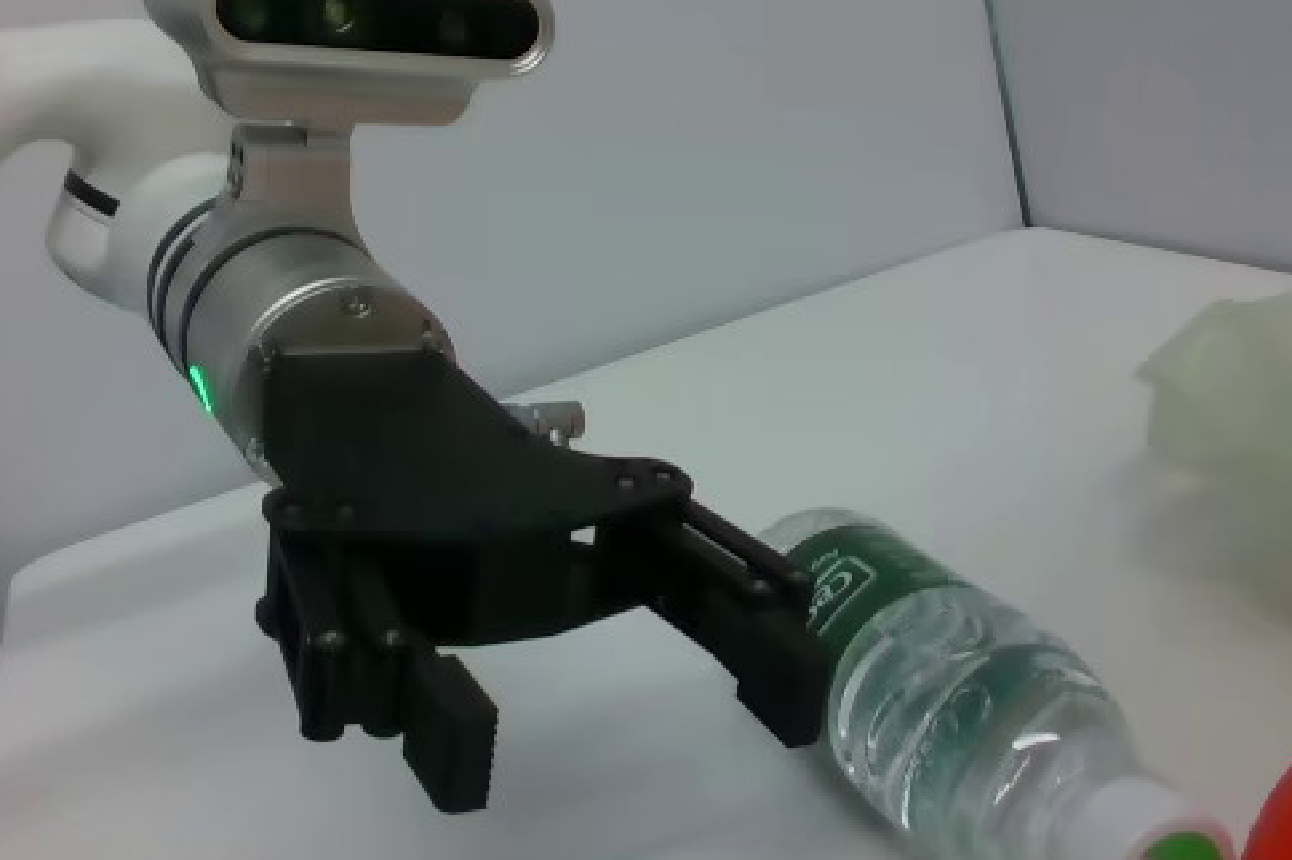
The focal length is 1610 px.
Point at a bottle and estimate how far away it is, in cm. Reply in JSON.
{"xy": [970, 725], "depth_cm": 36.8}
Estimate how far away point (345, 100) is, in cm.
38.9
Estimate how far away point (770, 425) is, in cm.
74.7
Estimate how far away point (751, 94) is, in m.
0.92
